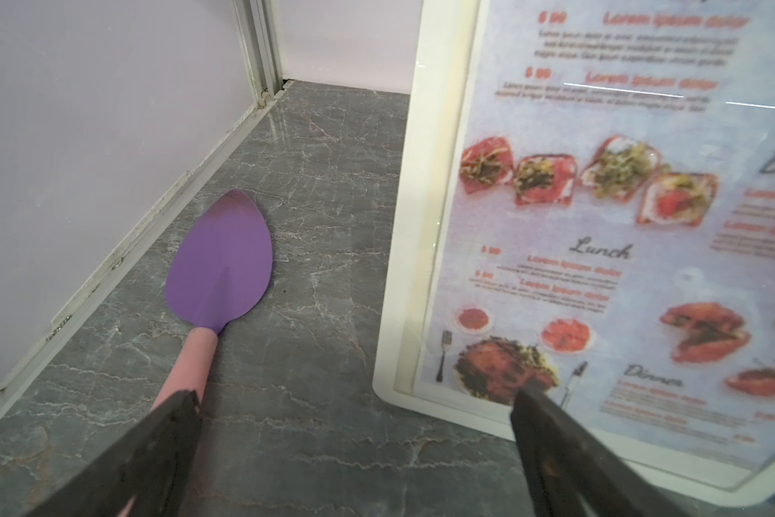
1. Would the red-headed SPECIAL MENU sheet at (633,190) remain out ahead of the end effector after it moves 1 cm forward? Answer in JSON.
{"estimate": true}
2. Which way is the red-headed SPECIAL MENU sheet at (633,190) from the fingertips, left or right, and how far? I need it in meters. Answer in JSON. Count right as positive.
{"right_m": 0.085}
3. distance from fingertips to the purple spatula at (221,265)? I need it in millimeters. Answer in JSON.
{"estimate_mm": 165}
